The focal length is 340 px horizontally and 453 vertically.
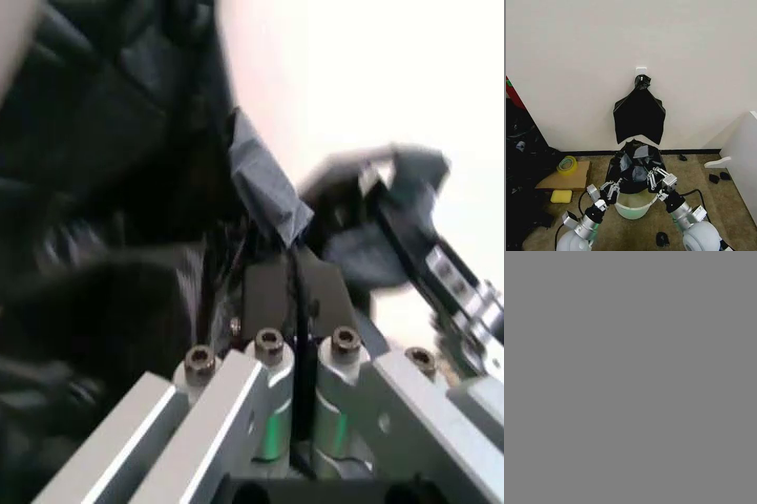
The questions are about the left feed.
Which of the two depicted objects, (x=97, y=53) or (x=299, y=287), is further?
(x=97, y=53)

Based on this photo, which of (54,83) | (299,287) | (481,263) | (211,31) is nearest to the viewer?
(299,287)

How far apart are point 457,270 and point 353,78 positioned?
503mm

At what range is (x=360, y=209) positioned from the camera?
8.19 inches

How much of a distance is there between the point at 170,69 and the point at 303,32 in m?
0.27

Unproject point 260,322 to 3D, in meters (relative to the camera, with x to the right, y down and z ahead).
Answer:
(0.002, 0.016, 0.100)

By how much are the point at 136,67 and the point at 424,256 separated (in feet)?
1.02

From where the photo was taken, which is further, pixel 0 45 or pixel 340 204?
pixel 0 45

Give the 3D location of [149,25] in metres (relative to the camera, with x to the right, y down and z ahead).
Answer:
(-0.107, -0.177, 0.355)

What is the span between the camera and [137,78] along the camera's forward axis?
14.19 inches

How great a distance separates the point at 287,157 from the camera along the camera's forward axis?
61.6cm

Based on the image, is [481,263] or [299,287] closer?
[299,287]

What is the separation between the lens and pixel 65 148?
1.081 ft

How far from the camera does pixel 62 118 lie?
31.7cm

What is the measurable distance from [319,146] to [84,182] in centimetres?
44.7

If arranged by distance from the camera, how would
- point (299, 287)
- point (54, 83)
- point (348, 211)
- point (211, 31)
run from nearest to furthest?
point (299, 287) < point (348, 211) < point (54, 83) < point (211, 31)

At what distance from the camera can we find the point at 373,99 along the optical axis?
589 millimetres

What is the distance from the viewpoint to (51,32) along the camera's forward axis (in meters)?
0.28

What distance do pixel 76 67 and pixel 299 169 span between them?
41.9 centimetres

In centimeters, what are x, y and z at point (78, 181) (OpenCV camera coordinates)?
(-18.1, -5.5, 35.4)

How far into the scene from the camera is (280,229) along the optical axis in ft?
0.43

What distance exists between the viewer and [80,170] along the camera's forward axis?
35.1cm

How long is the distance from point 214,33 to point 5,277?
0.31 metres
